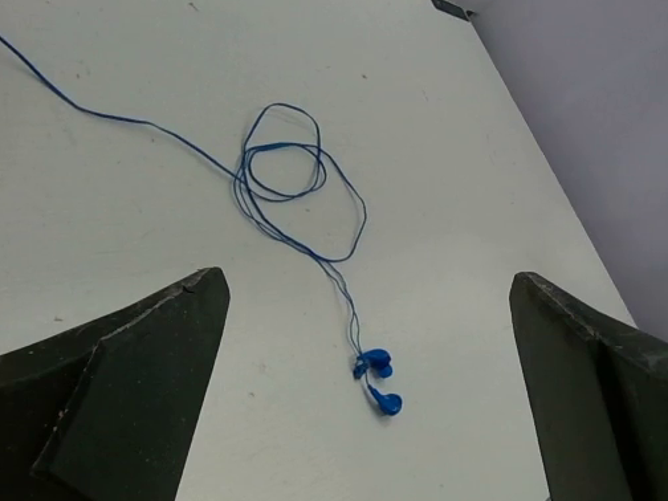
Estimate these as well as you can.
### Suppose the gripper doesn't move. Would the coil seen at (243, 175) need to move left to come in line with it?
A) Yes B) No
B) No

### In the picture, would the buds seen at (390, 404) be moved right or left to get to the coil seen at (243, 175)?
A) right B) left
B) left

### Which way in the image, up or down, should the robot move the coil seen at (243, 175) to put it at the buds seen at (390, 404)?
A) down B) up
A) down

